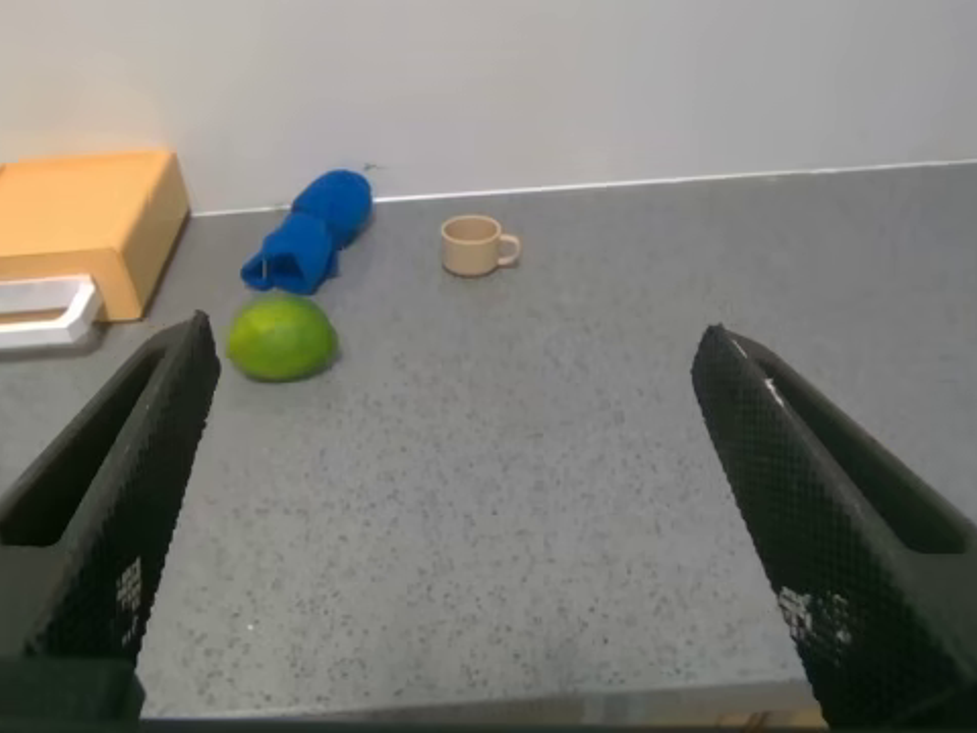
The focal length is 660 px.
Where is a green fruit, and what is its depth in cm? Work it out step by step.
Pixel: (279, 334)
Opposite edges: (228, 337), (336, 337)
Size in the image = 336 - 228 = 108 px
Real size ≈ 8.2 cm
Depth = focal length * real size / size in the image = 660 * 8.2 / 108 = 50.1 cm
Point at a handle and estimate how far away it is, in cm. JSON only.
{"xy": [23, 296], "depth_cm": 56.6}
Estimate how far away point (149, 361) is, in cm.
10.6
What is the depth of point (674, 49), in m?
0.667
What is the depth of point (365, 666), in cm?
34.7
